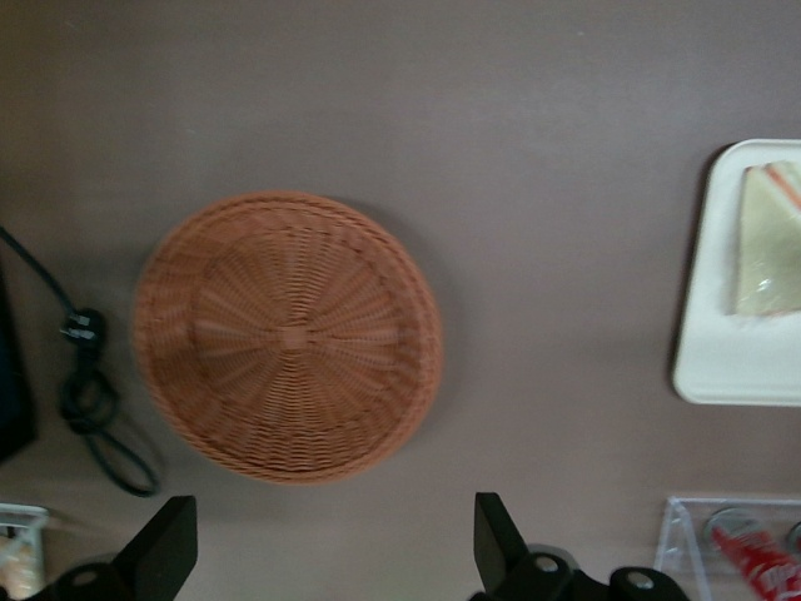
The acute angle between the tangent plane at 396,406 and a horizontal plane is 56 deg.
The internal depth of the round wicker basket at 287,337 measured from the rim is 0.042m.
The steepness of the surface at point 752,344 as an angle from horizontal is 0 deg.
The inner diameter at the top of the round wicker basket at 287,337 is 0.274m.
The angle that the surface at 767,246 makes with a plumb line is 87 deg.
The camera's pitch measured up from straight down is 14 deg.
